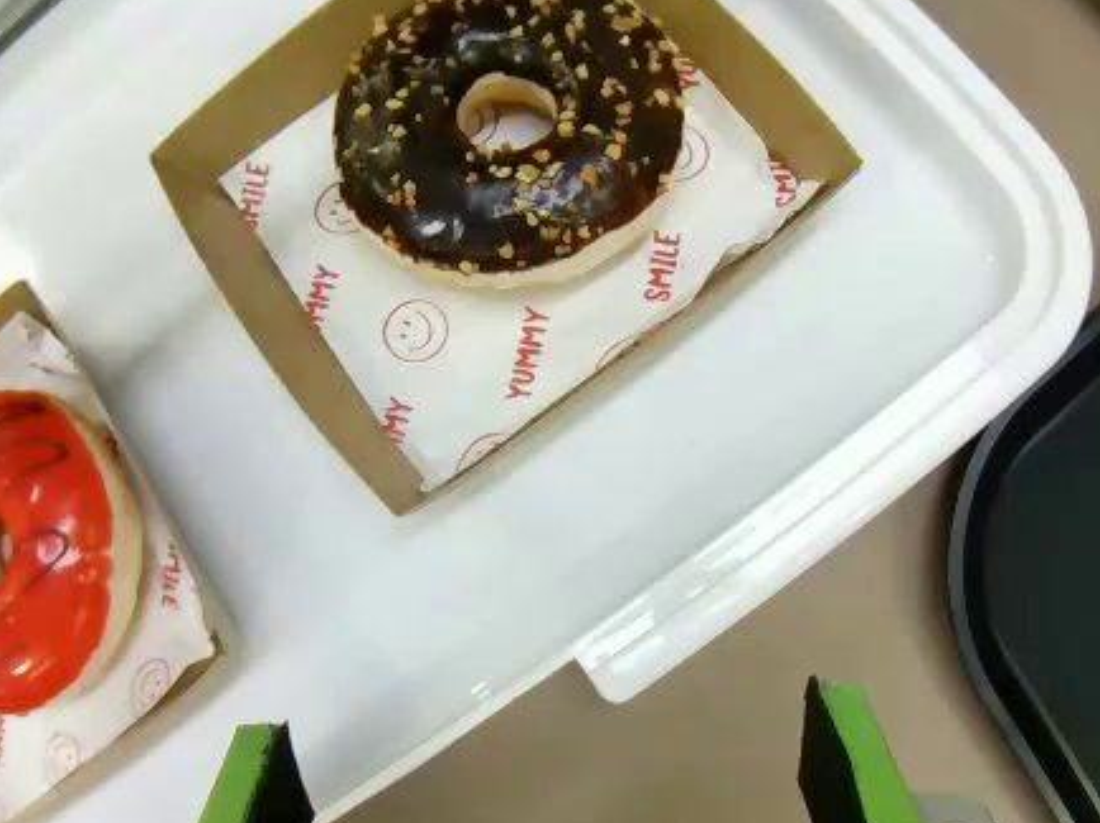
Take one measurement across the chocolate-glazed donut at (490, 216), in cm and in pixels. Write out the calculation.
Actual span ≈ 8.9 cm
Edge pixels: (338, 153), (682, 107)
Span in the image = √((682 - 338)² + (153 - 107)²) = 347 px
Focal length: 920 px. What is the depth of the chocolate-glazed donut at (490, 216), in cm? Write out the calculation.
Depth = focal length × actual span / span in the image = 920 × 8.9 / 347 = 23.6 cm
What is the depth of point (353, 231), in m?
0.257
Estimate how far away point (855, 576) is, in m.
0.223
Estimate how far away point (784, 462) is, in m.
0.224
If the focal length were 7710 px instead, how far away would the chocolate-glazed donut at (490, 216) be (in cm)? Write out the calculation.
Depth = focal length × actual span / span in the image = 7710 × 8.9 / 347 = 197.7 cm
